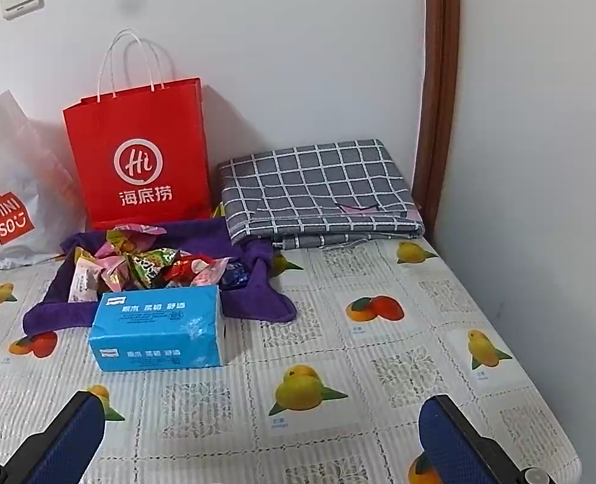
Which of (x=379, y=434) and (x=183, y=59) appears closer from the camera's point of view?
(x=379, y=434)

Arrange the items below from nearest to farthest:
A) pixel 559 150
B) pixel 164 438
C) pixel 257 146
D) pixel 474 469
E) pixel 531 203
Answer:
1. pixel 474 469
2. pixel 164 438
3. pixel 559 150
4. pixel 531 203
5. pixel 257 146

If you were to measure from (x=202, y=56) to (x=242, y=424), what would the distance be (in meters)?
0.610

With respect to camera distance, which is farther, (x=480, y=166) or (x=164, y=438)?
(x=480, y=166)

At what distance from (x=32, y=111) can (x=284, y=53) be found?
50.7cm

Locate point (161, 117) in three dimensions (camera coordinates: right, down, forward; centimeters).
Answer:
(-21.2, -20.5, 54.7)

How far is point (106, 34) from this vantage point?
540 mm

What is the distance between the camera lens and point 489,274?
2.173 feet

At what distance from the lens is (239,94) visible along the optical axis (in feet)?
2.201

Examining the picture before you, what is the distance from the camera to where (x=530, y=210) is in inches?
21.14

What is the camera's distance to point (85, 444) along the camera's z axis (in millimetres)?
82

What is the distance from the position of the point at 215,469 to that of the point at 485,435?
0.286 m

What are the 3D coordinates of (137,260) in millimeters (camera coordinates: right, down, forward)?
(-219, 22, 476)

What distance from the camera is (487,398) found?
0.365m

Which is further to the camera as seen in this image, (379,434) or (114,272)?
(114,272)

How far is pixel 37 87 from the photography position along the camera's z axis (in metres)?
0.548

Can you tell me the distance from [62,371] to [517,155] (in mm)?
765

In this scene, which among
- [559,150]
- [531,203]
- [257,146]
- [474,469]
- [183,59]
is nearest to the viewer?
[474,469]

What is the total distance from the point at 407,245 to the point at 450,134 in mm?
288

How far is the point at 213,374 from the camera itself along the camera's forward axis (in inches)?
15.87

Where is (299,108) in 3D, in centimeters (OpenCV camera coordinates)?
(0.6, -26.6, 71.0)

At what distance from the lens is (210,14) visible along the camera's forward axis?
57.3cm

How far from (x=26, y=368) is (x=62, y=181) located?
13.99 inches
